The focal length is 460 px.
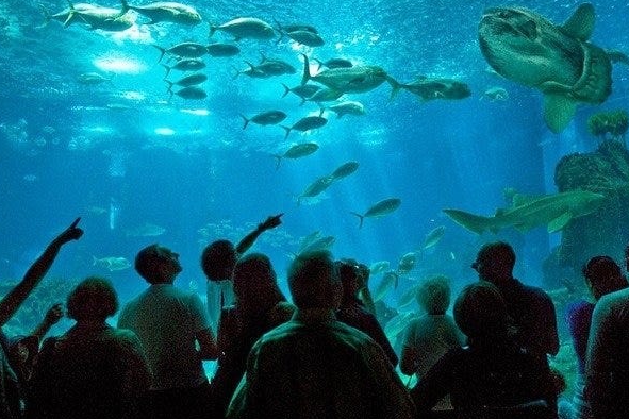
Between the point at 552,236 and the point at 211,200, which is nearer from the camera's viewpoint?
the point at 552,236

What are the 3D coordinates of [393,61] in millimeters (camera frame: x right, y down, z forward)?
(3527, -6661, 20884)

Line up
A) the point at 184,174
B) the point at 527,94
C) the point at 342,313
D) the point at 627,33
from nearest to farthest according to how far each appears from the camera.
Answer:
the point at 342,313, the point at 627,33, the point at 527,94, the point at 184,174

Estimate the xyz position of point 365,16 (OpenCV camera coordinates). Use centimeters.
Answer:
(181, -687, 1654)

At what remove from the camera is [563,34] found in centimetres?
368

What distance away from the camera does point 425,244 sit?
629 inches

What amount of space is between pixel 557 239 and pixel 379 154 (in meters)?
21.7

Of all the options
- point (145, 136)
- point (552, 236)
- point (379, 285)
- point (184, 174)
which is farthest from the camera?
point (184, 174)

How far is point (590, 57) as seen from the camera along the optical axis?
3596 mm

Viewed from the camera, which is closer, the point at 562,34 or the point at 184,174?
the point at 562,34

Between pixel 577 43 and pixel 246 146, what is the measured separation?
134 ft

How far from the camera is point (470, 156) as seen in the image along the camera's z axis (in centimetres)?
5075

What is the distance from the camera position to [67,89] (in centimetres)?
2629

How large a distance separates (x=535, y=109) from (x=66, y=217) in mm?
74591

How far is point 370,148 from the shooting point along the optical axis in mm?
44310

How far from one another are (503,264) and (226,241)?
6.91 feet

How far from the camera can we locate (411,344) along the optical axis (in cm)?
346

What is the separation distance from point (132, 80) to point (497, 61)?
943 inches

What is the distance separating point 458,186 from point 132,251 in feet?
130

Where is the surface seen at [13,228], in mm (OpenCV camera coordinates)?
(-40540, 2508, 61040)

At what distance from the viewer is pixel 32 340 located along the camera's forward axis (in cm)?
303

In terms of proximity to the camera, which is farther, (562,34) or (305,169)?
(305,169)

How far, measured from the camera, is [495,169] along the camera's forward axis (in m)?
46.1
